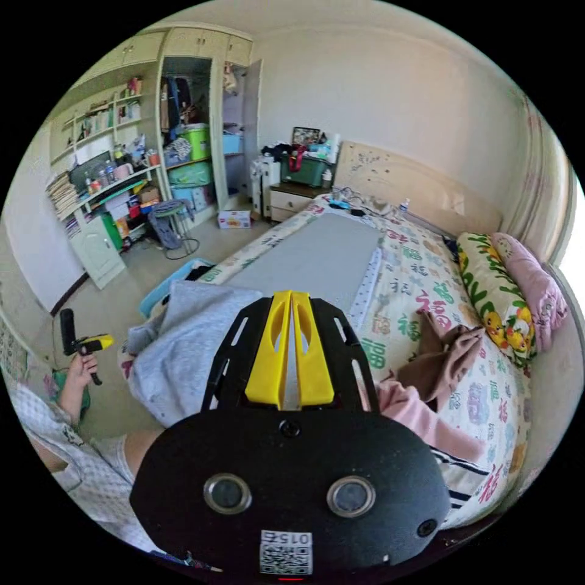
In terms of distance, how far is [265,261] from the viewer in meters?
0.887

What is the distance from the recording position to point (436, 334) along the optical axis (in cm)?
60.3

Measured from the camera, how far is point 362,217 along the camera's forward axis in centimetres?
152.3

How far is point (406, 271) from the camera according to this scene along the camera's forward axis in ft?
3.281

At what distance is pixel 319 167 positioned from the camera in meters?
1.720

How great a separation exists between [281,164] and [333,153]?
2.247 feet

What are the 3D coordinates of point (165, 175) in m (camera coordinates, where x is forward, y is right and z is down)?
(1.465, -1.615, -1.517)

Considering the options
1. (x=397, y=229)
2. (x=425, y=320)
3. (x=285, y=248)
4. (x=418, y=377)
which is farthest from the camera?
(x=397, y=229)

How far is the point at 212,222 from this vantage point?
233.1 cm

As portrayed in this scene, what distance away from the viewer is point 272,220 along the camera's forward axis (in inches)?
87.42

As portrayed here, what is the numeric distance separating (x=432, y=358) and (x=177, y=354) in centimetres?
91.1

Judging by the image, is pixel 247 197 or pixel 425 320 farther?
pixel 247 197

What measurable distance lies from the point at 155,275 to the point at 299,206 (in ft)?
5.969

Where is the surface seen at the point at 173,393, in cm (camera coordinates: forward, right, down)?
(40.8, -37.7, 29.4)

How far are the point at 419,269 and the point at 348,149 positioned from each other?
71.73 inches

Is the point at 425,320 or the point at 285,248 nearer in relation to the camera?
the point at 425,320

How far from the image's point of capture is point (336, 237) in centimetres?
116.5

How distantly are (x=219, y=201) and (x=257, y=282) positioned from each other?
2.265 metres

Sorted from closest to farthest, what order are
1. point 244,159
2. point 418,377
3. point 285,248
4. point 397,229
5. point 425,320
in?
point 418,377 < point 425,320 < point 285,248 < point 397,229 < point 244,159

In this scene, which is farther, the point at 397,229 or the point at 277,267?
the point at 397,229

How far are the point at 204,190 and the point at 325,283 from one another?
260.3 centimetres

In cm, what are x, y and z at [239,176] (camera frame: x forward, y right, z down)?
(265.6, -102.8, -224.7)

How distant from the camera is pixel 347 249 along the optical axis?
1.070 meters
